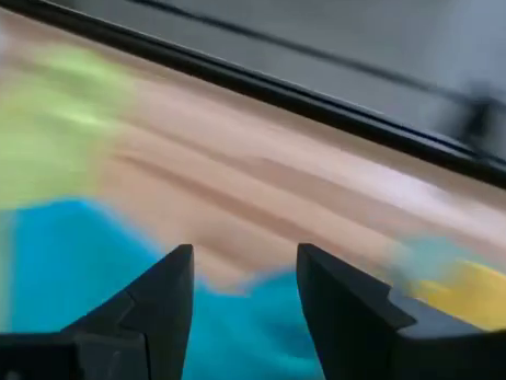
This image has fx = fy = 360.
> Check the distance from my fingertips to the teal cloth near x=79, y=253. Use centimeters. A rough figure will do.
22
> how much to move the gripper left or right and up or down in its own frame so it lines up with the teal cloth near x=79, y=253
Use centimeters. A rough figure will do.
left 12 / down 9
